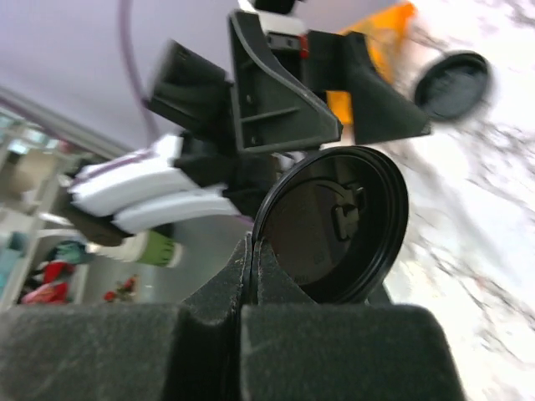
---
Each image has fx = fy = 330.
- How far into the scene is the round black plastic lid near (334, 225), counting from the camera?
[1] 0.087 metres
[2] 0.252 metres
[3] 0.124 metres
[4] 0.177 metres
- [4] 0.177 metres
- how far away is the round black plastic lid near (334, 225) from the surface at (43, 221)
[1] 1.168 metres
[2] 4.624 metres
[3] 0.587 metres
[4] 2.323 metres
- [4] 2.323 metres
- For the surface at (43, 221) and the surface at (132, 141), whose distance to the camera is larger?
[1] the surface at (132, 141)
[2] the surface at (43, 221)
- [2] the surface at (43, 221)
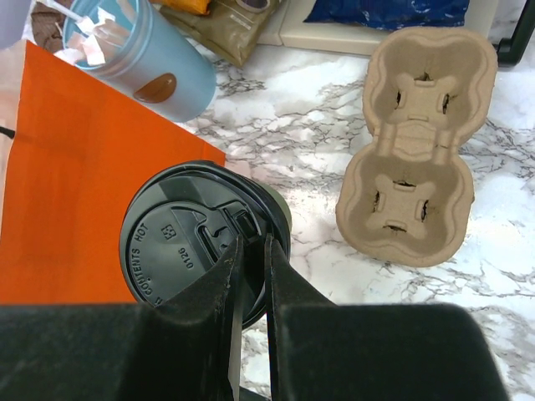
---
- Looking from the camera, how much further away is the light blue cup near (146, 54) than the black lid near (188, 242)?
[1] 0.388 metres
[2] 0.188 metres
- [2] 0.188 metres
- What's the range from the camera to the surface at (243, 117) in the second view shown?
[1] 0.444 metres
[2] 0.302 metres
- [1] 0.444 metres
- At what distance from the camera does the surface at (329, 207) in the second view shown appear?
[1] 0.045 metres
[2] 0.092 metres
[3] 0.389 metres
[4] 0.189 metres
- [3] 0.389 metres
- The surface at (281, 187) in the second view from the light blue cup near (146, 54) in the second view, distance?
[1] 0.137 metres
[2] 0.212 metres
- [2] 0.212 metres
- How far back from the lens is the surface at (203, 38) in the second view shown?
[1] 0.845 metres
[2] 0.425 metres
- [2] 0.425 metres
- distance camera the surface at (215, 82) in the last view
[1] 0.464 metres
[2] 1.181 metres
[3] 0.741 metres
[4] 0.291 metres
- [1] 0.464 metres
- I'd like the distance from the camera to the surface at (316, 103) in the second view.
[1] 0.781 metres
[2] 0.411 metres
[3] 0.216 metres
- [2] 0.411 metres
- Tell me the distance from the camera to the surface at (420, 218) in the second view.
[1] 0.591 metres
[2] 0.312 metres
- [2] 0.312 metres
